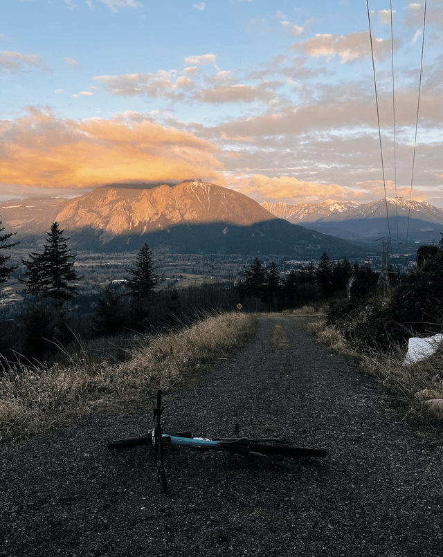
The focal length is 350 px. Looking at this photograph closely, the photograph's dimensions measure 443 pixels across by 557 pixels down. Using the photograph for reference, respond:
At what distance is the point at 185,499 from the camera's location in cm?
331

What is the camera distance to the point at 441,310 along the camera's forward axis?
9305 millimetres

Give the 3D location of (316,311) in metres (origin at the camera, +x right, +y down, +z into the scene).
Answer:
(11.73, 4.01, 42.59)

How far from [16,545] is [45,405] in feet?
10.0

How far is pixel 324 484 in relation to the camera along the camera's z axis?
351 centimetres

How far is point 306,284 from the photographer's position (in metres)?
75.1

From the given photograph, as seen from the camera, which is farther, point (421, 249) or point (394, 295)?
point (421, 249)

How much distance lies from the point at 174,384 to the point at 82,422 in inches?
88.9

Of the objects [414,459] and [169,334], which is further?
[169,334]

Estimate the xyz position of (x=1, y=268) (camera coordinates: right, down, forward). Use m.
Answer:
(-22.35, -1.06, 35.16)

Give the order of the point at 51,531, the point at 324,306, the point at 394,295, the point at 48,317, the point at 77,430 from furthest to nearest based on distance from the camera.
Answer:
the point at 324,306, the point at 48,317, the point at 394,295, the point at 77,430, the point at 51,531

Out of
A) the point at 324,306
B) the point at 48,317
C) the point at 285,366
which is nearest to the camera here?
the point at 285,366

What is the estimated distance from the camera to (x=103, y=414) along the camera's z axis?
5555mm

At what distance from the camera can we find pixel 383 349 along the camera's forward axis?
387 inches

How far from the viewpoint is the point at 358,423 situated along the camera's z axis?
5.04 m

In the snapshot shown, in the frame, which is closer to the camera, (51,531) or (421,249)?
(51,531)

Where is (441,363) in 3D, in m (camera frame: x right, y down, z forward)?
(3.91, 1.52, 6.16)

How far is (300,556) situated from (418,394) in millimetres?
3691

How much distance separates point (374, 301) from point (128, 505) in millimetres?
12393

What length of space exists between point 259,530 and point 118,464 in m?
1.85

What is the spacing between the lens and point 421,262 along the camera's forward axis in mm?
16172

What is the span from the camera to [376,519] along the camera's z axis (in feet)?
9.78

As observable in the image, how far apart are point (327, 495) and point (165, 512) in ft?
5.05
